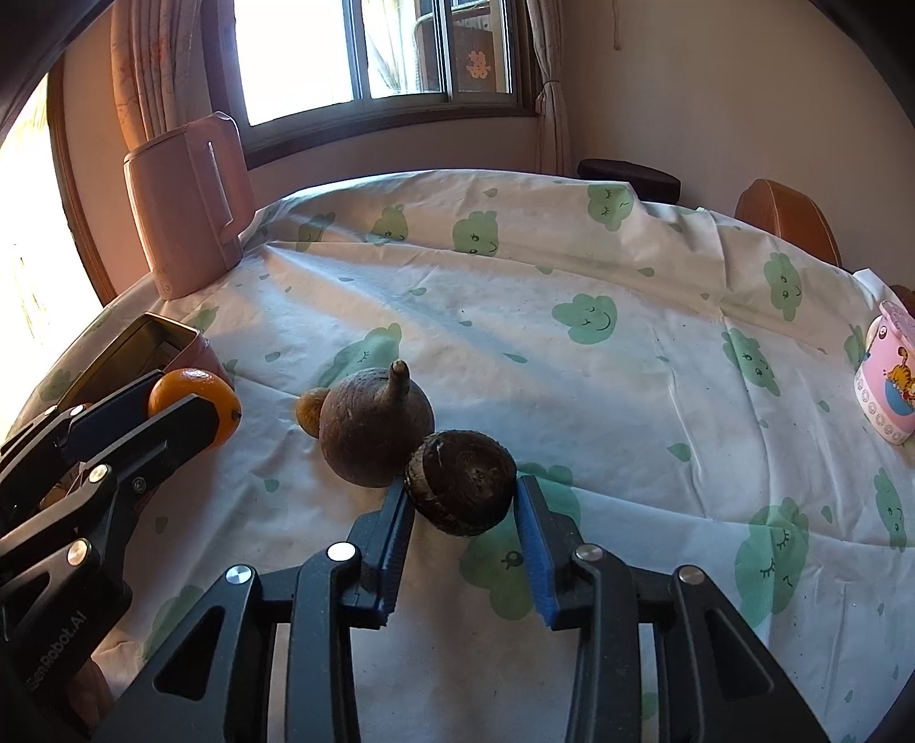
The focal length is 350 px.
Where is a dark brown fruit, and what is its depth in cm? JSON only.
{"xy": [462, 475], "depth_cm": 10.5}
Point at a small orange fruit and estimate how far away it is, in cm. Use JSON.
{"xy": [182, 383], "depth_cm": 9.3}
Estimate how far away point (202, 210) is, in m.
0.29
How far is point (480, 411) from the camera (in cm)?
16.9
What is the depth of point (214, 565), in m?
0.12
